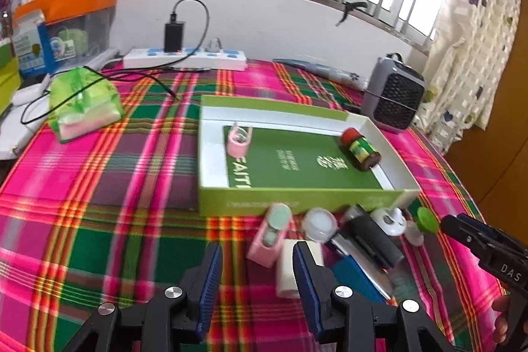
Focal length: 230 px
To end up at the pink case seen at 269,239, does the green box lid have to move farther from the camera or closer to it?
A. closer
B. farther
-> A. closer
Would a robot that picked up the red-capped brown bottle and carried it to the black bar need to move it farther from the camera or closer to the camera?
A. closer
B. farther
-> A. closer
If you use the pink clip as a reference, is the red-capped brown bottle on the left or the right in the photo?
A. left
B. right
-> B. right
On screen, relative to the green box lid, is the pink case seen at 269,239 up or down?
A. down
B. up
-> A. down
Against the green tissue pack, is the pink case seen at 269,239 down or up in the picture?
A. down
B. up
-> A. down
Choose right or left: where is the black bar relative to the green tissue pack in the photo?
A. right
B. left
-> A. right
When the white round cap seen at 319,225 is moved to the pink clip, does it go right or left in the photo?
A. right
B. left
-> B. left
